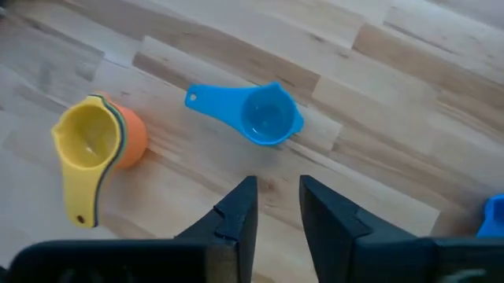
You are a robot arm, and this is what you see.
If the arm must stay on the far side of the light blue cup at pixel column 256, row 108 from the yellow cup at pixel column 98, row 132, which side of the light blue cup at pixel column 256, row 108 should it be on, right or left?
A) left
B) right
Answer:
B) right
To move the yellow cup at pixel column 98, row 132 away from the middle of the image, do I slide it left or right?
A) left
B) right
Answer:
A) left
